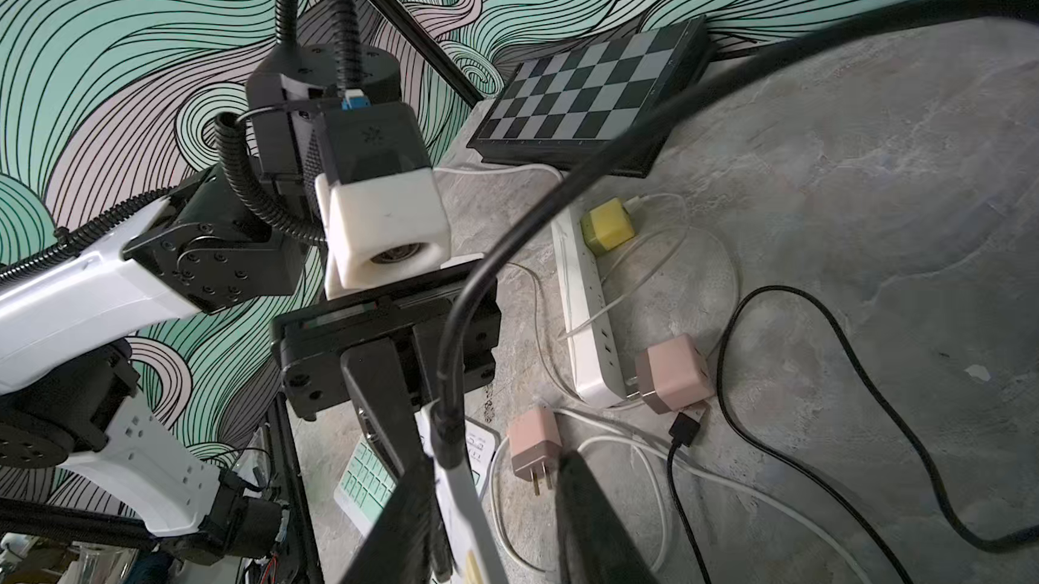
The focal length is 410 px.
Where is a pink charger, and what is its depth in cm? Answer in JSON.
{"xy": [675, 386], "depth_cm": 28.6}
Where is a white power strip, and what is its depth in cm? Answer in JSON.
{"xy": [598, 383], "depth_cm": 31.0}
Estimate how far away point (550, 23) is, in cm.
61.7
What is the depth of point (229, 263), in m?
0.233
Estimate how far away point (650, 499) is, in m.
0.286
